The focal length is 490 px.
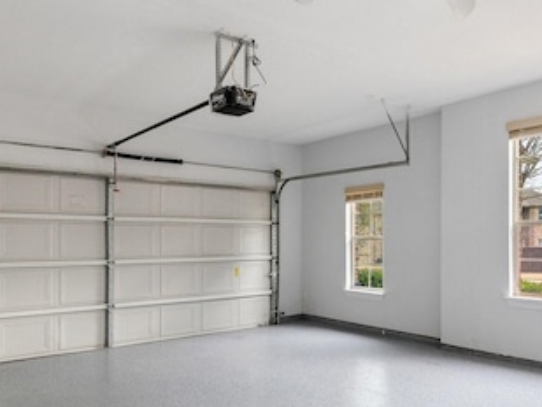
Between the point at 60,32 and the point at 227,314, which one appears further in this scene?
the point at 227,314

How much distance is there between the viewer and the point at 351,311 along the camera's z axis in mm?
6888

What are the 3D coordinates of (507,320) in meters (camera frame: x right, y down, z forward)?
(2.45, 1.20, 4.75)

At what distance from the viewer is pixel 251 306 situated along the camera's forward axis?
7.24 metres

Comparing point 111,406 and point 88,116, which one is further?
point 88,116

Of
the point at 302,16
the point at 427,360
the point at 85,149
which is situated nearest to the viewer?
the point at 302,16

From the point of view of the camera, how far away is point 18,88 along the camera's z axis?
217 inches

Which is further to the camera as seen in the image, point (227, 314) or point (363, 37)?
point (227, 314)

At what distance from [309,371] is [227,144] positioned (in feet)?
12.1

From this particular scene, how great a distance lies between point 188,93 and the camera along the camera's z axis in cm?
551

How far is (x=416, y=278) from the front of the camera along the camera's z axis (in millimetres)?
5998

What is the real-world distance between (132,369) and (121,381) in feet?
1.43

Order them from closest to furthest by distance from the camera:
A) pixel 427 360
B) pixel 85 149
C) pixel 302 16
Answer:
pixel 302 16 → pixel 427 360 → pixel 85 149

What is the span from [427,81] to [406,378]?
2839mm

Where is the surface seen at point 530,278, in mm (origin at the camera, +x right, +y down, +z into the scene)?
(2657, 759, 4718)

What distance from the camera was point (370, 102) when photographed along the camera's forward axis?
18.5 feet

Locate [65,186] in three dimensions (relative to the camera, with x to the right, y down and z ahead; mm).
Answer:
(-2287, -154, 5960)

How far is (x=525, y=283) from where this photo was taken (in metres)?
4.76

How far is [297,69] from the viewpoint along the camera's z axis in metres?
4.66

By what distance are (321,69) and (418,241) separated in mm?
2577

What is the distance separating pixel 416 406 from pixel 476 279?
206 centimetres

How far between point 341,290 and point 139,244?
284 cm

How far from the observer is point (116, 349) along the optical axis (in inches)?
232
